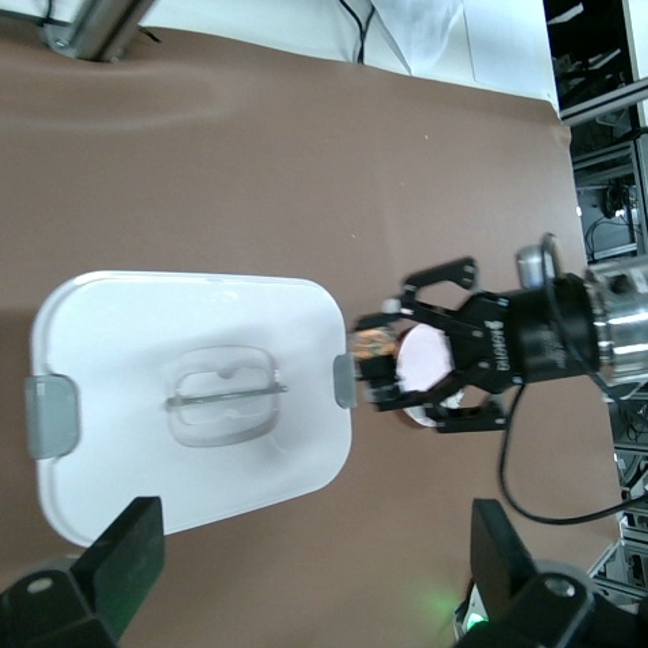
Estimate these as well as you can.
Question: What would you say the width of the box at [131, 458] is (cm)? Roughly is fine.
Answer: ~32 cm

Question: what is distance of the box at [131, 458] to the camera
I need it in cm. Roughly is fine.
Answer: ~45 cm

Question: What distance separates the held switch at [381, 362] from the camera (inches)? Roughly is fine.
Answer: ~17 in

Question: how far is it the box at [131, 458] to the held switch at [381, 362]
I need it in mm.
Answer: ~232 mm

